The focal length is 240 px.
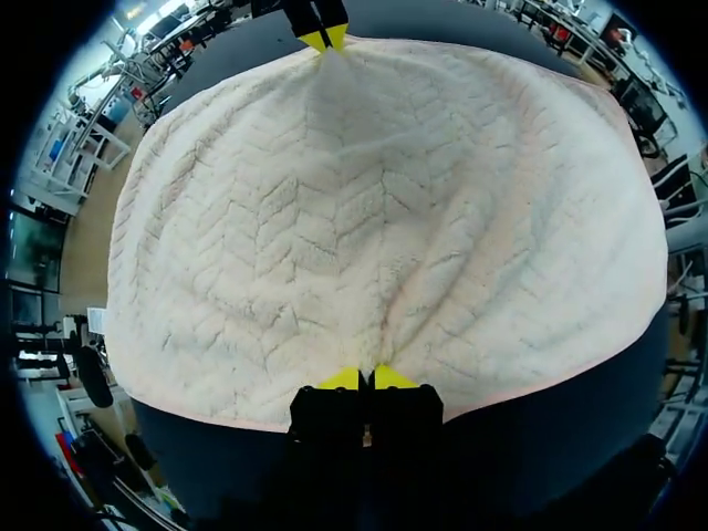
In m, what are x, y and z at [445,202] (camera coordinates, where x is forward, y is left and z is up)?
(0.125, -0.047, 0.041)

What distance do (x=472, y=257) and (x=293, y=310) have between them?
0.338ft

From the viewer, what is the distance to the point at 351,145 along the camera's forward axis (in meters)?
0.130

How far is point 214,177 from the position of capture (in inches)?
5.30

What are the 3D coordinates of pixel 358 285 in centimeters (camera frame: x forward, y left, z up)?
(12.2, 0.3, -0.6)

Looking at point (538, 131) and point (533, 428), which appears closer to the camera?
point (533, 428)

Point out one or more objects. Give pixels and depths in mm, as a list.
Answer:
- towel (376, 211): 126 mm

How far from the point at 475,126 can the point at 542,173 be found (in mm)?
61

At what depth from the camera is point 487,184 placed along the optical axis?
0.408ft

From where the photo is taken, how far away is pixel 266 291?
12.3cm

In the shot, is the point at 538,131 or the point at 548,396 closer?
the point at 548,396

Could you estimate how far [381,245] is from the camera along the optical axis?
4.89 inches

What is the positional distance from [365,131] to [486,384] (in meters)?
0.173

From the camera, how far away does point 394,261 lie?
0.123 m

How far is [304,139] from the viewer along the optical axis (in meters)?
0.133

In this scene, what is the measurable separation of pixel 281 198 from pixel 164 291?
11.3 cm

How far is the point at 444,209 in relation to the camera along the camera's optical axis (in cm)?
12.4
